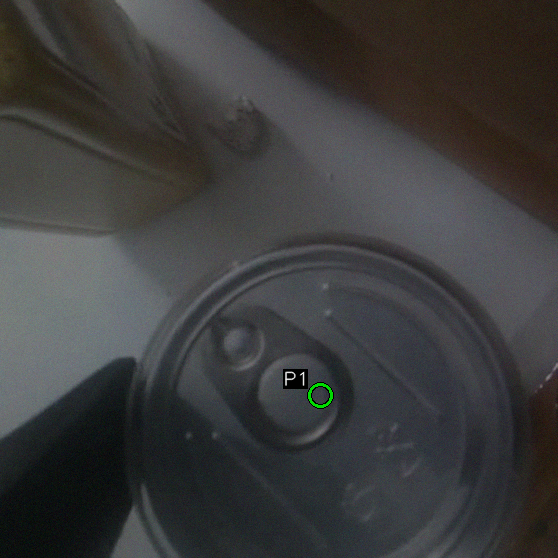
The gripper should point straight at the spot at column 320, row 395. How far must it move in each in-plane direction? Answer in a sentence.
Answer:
To point right at the spot at column 320, row 395, I need to shift 0.3 cm to the left and 1.1 cm up.
